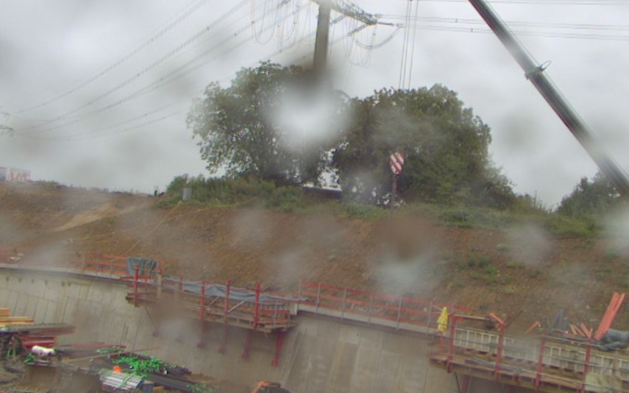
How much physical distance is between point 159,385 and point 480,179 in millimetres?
44434

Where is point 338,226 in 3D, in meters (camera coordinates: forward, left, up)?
(48.91, -1.64, -1.97)

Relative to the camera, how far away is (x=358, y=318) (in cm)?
3485

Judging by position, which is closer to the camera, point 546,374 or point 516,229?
point 546,374

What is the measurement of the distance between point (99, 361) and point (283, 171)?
38667 mm

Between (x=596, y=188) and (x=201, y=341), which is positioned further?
(x=596, y=188)

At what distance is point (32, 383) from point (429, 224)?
2647cm

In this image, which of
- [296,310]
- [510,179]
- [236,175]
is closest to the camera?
[296,310]

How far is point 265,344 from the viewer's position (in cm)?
3829

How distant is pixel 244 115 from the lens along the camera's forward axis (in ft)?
233

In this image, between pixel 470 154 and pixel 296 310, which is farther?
pixel 470 154

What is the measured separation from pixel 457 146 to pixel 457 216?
1044 inches

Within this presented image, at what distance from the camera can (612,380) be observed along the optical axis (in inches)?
1012

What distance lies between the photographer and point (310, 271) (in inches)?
1709

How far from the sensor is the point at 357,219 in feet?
161

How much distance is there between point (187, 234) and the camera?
54935 mm

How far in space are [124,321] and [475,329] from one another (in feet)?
81.9

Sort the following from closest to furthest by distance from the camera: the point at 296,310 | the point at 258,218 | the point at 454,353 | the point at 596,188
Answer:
the point at 454,353 < the point at 296,310 < the point at 258,218 < the point at 596,188

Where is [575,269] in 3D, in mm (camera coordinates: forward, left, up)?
(37084, -13498, -3650)

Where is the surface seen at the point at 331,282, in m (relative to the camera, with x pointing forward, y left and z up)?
(41.23, -0.98, -4.78)

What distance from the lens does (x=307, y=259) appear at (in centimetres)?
4547

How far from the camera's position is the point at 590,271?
121ft

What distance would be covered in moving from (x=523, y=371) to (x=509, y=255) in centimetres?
1297
